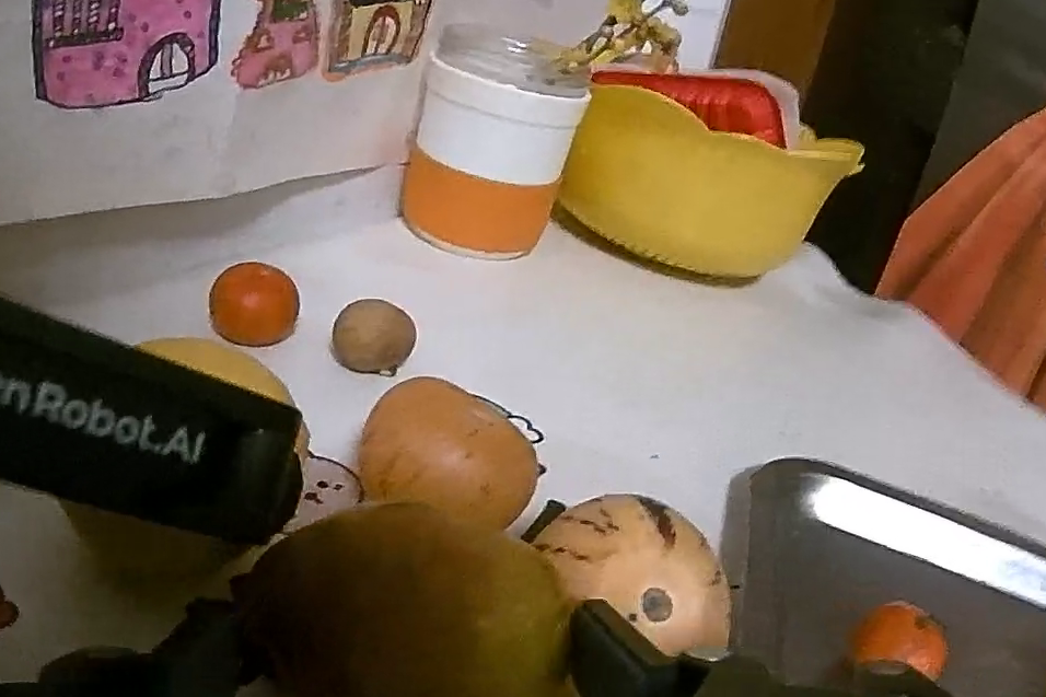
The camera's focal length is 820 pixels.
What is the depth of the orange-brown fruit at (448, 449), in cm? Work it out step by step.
True size ≈ 4.9 cm
Endpoints: (361, 430), (543, 471)
Apparent size = √((543 − 361)² + (471 − 430)²) = 187 px
Depth = focal length × true size / apparent size = 820 × 4.9 / 187 = 21.5 cm
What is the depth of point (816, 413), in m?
0.35
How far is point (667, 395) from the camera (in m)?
0.33
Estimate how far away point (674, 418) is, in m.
0.32
